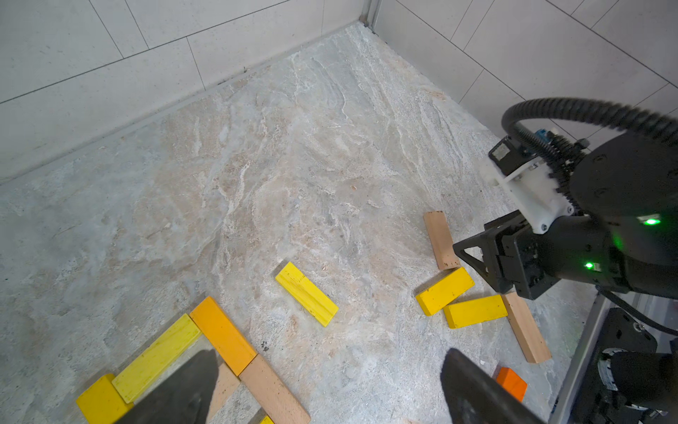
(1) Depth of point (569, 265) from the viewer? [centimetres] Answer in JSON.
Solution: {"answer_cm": 20.1}
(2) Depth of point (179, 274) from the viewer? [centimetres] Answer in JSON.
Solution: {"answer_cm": 30.5}
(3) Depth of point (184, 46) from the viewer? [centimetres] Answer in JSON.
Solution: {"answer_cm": 37.7}
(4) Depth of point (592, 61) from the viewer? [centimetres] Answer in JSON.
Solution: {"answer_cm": 40.9}
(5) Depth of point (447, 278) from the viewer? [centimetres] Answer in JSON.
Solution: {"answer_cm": 35.1}
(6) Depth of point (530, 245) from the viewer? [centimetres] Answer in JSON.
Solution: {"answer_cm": 22.0}
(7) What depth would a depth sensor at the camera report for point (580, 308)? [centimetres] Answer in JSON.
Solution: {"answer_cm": 38.6}
